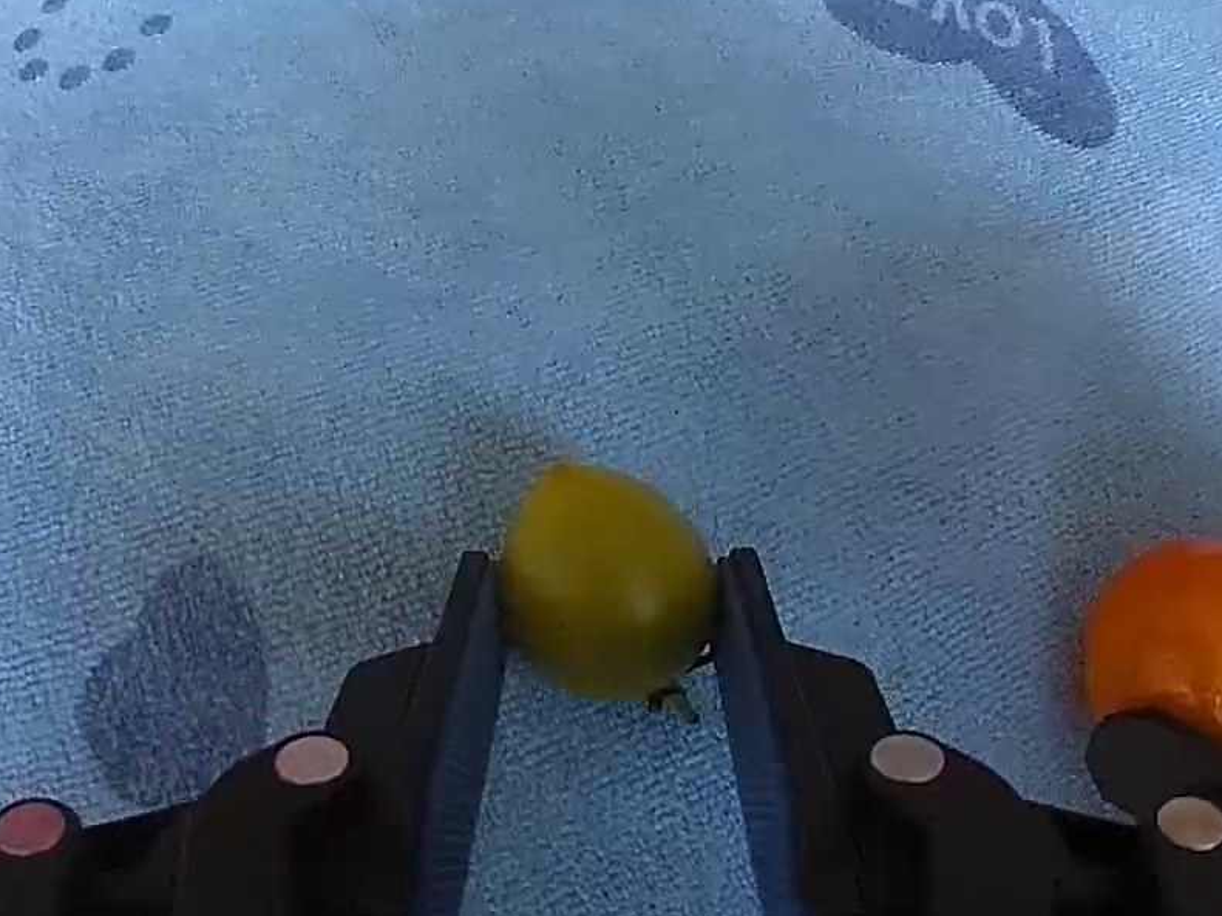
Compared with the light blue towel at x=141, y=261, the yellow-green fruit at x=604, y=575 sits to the right in the photo.
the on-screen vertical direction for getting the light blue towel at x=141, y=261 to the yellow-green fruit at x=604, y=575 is down
